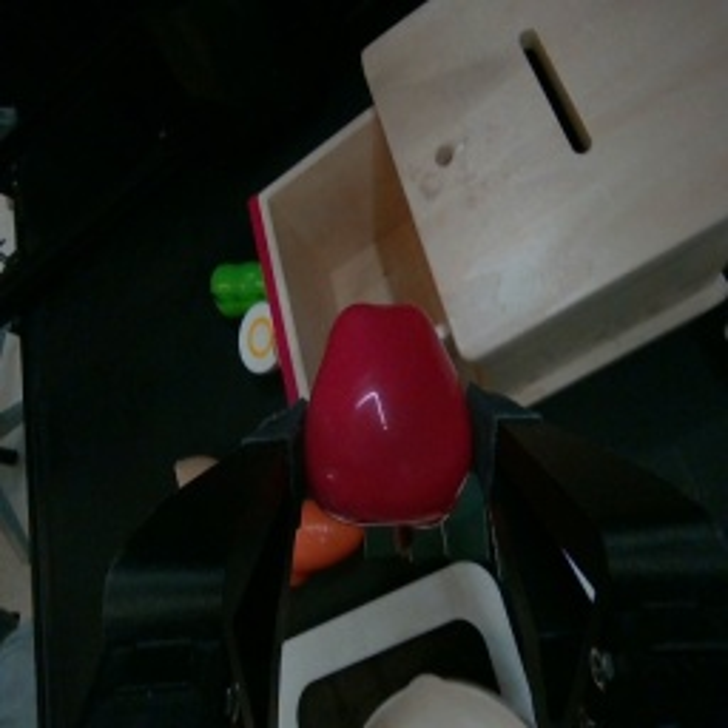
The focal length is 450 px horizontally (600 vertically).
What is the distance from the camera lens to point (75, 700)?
0.350 metres

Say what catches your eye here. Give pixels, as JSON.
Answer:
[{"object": "drawer", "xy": [342, 254]}, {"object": "apple", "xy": [388, 413]}]
